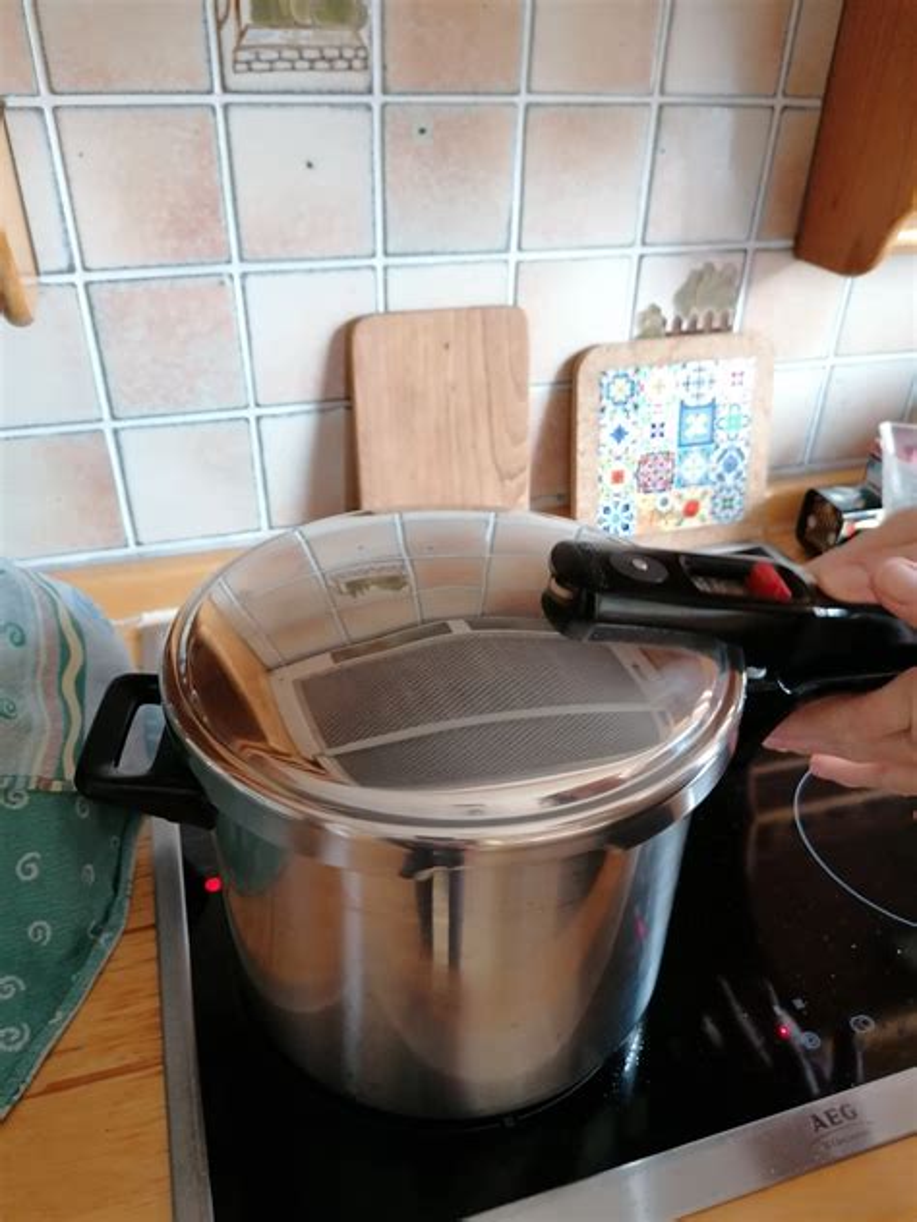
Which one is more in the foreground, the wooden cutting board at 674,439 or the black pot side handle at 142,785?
The black pot side handle.
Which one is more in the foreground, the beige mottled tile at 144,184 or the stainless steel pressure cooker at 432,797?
The stainless steel pressure cooker.
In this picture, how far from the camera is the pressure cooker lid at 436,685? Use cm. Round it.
Approximately 58 cm.
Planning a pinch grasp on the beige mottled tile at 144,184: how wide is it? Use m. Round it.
Approximately 0.09 m.
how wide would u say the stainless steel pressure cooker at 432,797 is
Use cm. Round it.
Approximately 23 cm.
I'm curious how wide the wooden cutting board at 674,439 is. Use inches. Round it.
Approximately 6 in.
